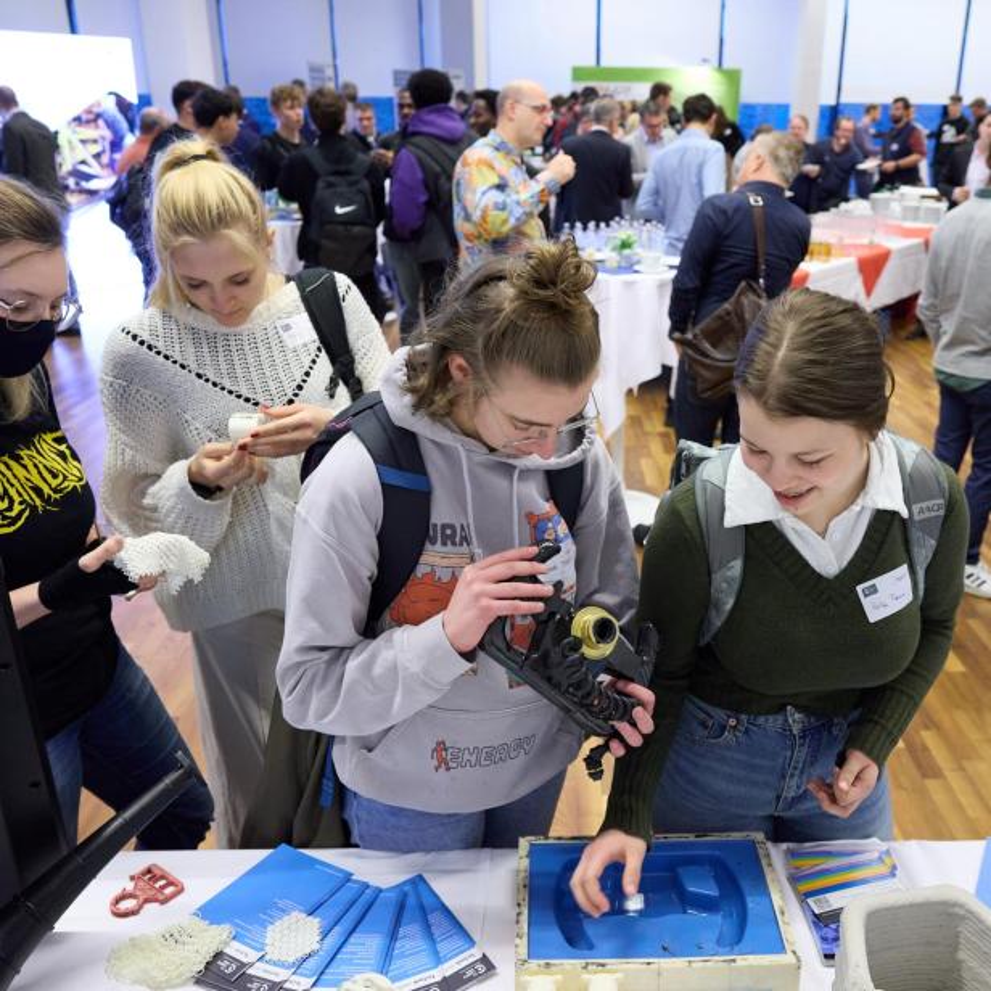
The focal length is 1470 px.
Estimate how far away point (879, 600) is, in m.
2.033
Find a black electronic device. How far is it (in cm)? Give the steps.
Location: (578, 662)
Opposite edges: (514, 579), (628, 719)
Size in pixels = √((628 - 514)² + (719 - 579)²) = 181 px
Physical size ≈ 22.4 cm
Depth = focal length × physical size / size in pixels = 1470 × 22.4 / 181 = 181.9 cm
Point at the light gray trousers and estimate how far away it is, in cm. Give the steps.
Location: (235, 710)
Opposite edges: (226, 847), (242, 620)
Size in pixels = √((242 - 226)² + (847 - 620)²) = 228 px
Physical size ≈ 43.6 cm
Depth = focal length × physical size / size in pixels = 1470 × 43.6 / 228 = 281.1 cm
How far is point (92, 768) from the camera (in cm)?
247.0
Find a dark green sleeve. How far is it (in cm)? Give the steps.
Location: (676, 653)
Opposite edges: (634, 834), (689, 480)
Size in pixels = √((689 - 634)² + (834 - 480)²) = 358 px
Physical size ≈ 49.9 cm
Depth = focal length × physical size / size in pixels = 1470 × 49.9 / 358 = 204.9 cm
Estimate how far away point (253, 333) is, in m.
2.555
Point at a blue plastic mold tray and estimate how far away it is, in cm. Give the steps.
Location: (671, 911)
Opposite edges: (530, 911), (771, 901)
Size in pixels = √((771 - 530)² + (911 - 901)²) = 241 px
Physical size ≈ 31.0 cm
Depth = focal length × physical size / size in pixels = 1470 × 31.0 / 241 = 189.1 cm
